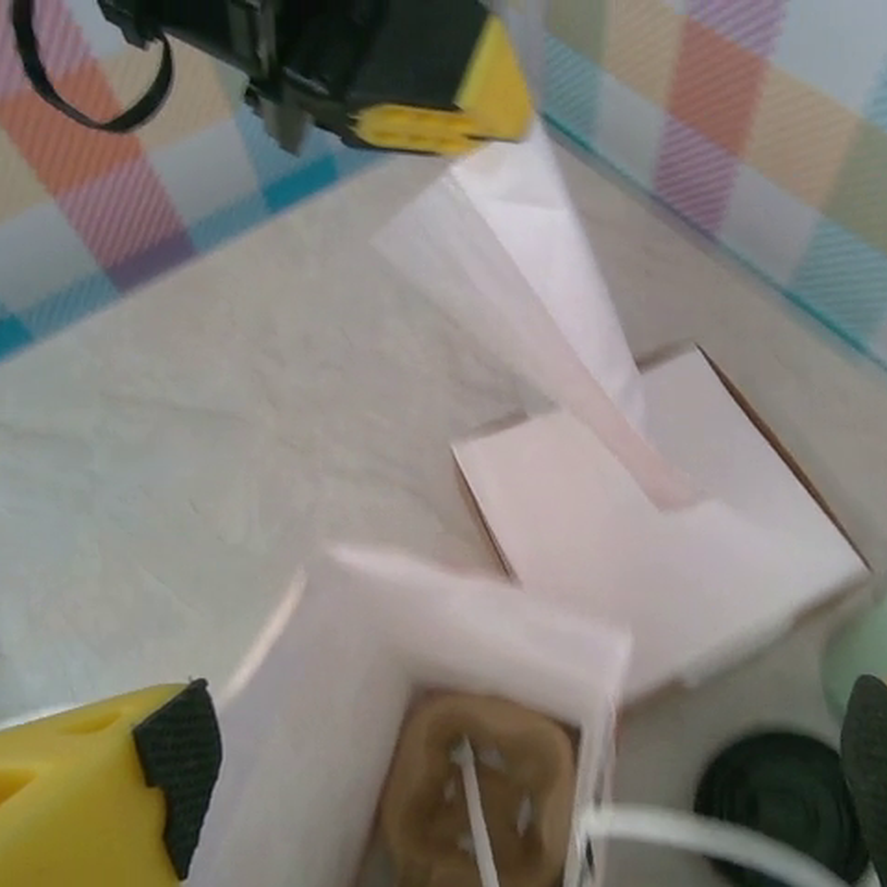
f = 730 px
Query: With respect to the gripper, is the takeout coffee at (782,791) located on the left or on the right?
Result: right
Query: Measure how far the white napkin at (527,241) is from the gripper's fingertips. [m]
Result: 0.23
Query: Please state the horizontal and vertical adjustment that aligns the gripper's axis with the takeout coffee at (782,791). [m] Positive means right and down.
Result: 0.15, 0.28
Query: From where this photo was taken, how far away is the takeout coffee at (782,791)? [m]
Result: 0.41
